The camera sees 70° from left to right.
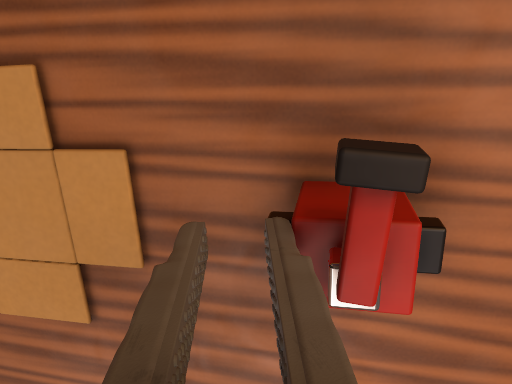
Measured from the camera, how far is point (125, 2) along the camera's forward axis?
0.19 meters

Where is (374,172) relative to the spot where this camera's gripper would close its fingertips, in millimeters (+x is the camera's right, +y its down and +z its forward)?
(44, -26, -61)

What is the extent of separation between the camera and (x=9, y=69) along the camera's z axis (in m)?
0.21

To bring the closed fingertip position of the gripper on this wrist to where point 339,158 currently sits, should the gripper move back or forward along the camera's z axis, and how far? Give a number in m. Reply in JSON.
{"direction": "back", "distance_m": 0.059}

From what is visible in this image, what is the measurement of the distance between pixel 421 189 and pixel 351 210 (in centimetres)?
2.3

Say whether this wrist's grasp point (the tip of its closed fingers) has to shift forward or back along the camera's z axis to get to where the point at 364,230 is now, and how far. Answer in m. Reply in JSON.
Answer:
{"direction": "back", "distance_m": 0.047}

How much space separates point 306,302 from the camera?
0.335ft

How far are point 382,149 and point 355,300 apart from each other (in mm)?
56

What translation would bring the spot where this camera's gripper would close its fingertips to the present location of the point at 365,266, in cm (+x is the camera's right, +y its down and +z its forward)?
(4.6, 0.5, -4.3)

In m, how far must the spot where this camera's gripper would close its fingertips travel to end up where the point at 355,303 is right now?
0.06

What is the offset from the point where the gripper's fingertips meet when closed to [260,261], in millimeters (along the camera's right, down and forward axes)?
(12, 23, 59)

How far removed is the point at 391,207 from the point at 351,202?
0.01 metres

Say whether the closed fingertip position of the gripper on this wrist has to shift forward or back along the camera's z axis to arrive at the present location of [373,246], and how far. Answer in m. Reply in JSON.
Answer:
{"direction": "back", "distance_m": 0.046}

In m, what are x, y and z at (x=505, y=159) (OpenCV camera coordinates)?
(0.123, -0.016, 0.179)

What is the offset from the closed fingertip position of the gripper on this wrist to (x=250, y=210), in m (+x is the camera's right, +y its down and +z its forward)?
(0.006, -0.009, 0.050)

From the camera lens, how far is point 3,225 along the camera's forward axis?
252 mm

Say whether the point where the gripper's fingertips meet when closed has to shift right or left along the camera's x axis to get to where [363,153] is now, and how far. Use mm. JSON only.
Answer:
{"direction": "right", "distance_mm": 40}

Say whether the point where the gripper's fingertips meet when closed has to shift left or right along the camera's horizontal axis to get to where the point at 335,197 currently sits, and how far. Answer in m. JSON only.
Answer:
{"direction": "right", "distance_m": 0.047}

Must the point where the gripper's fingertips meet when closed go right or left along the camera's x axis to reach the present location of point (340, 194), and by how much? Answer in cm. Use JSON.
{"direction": "right", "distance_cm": 5.0}

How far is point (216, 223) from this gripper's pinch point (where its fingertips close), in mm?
59
